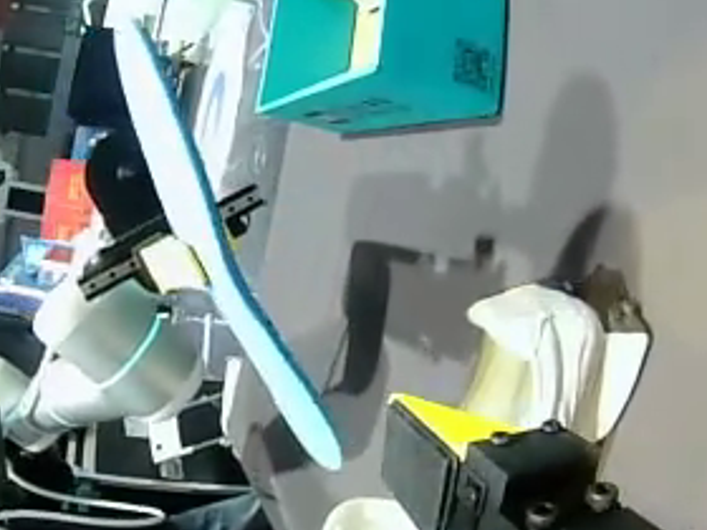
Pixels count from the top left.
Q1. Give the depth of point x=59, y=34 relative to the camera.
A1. 595 centimetres.

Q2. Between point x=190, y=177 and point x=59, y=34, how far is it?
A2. 755 centimetres.

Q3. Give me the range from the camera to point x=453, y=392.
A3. 50 centimetres.

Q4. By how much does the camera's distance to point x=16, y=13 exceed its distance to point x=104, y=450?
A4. 353 centimetres.

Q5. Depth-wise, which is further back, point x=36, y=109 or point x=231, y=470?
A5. Point x=36, y=109.

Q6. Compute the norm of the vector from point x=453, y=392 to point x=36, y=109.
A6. 736 centimetres.

